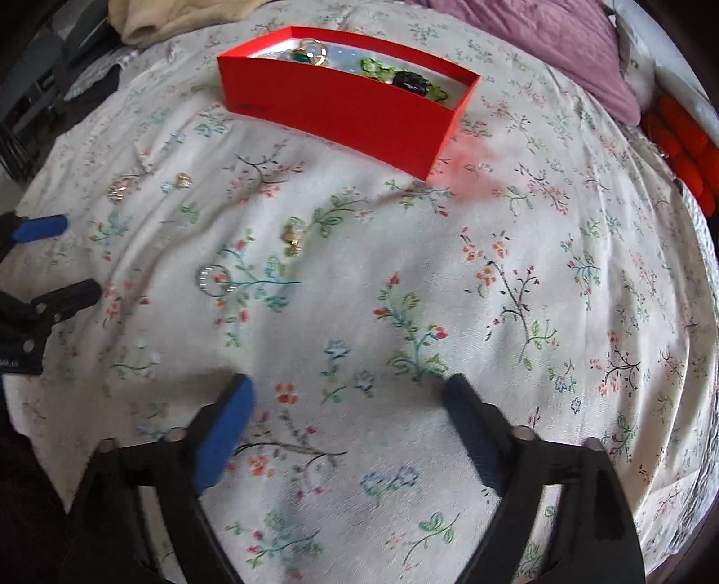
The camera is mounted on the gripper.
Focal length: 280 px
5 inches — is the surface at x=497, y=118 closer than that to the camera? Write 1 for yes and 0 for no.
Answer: 0
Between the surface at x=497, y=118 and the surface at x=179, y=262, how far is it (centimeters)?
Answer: 29.2
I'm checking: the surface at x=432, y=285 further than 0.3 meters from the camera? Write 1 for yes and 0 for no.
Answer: 0
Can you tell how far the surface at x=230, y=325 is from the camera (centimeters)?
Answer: 12.0
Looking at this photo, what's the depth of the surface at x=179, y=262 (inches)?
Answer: 5.0
